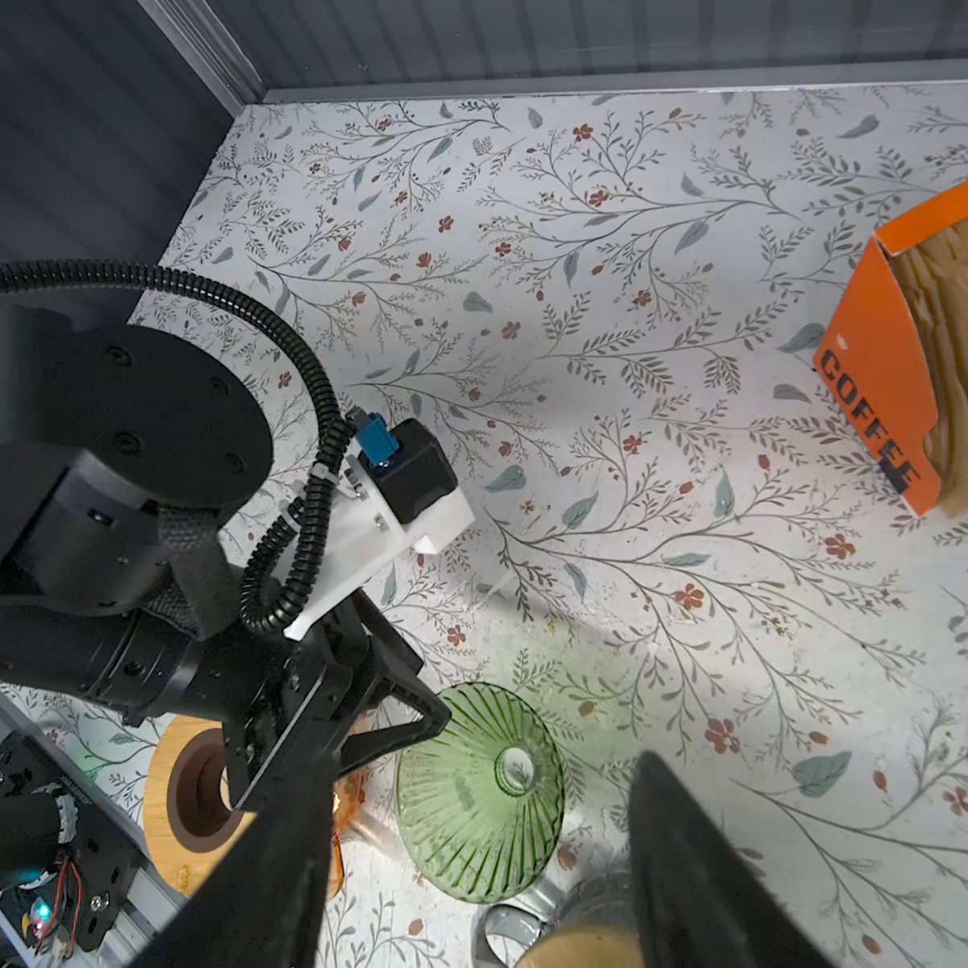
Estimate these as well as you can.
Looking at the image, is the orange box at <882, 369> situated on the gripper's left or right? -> right
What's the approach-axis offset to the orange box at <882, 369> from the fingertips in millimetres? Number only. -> 216
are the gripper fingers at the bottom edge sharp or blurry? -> Blurry, out of focus
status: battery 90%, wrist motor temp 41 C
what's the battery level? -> 90%
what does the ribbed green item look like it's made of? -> Translucent glass or plastic
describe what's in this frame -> A black robot arm reaches over a floral-patterned surface with a ribbed green translucent piece near its gripper, an orange coffee box at the right, and other items along the bottom edge.
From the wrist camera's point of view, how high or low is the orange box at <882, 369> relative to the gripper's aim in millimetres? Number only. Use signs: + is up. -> +3
